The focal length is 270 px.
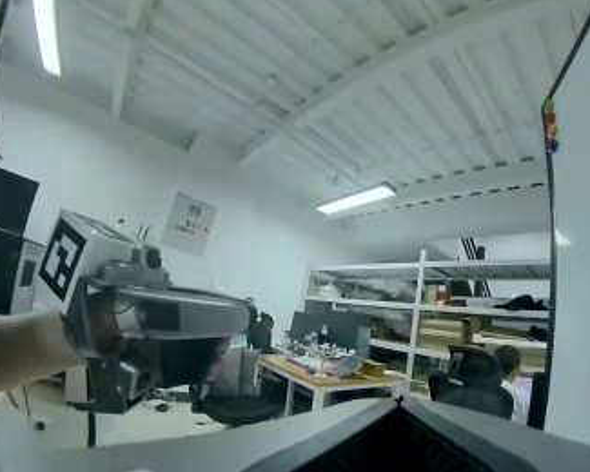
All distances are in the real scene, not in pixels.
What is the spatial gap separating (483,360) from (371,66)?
6.015ft

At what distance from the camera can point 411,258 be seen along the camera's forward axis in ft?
13.024

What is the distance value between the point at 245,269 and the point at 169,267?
0.837 meters

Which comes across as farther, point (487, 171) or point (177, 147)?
point (177, 147)

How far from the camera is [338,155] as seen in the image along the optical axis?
2.938 m

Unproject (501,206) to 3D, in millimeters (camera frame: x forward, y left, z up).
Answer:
(2395, -2172, 391)

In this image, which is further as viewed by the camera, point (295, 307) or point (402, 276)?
point (295, 307)

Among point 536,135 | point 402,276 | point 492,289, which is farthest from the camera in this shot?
point 492,289

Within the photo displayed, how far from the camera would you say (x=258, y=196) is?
11.599 ft

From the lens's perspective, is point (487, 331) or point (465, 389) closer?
point (465, 389)

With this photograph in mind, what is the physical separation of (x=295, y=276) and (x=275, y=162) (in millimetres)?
1454

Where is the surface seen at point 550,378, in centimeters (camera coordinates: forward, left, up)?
(26.3, -37.9, -22.3)

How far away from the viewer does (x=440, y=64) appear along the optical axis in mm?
1505

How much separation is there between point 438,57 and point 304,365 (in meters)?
2.461

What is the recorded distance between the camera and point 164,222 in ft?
9.633

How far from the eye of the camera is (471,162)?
2.247 meters

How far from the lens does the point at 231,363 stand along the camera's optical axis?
2018mm

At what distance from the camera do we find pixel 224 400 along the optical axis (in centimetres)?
183.6

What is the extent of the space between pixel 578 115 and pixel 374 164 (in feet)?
8.755

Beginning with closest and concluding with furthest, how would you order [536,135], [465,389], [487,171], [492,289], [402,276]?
[465,389] → [536,135] → [487,171] → [402,276] → [492,289]

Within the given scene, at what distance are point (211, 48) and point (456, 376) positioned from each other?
8.789ft

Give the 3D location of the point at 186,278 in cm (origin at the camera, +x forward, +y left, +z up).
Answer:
(295.6, 113.9, -41.6)

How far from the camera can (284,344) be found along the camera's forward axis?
117.97 inches
